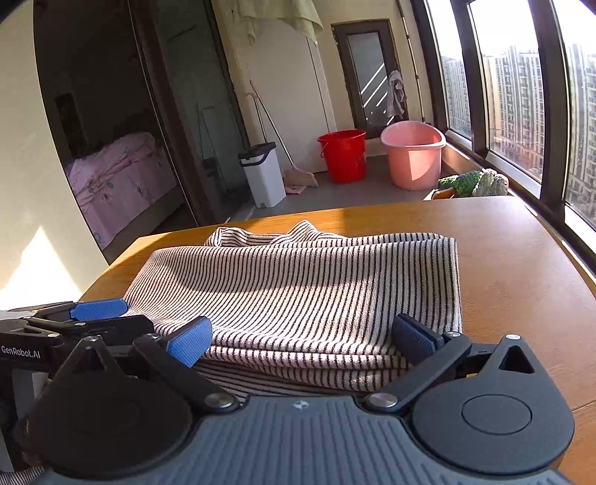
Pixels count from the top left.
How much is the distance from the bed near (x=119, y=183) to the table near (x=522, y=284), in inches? 74.1 in
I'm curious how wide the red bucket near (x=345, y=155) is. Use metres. 0.290 m
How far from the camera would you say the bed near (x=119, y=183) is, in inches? 56.2 in
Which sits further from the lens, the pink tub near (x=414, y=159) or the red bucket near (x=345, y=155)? the red bucket
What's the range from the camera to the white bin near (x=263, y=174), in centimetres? 165.4 cm
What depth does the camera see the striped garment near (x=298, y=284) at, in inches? 6.6 in
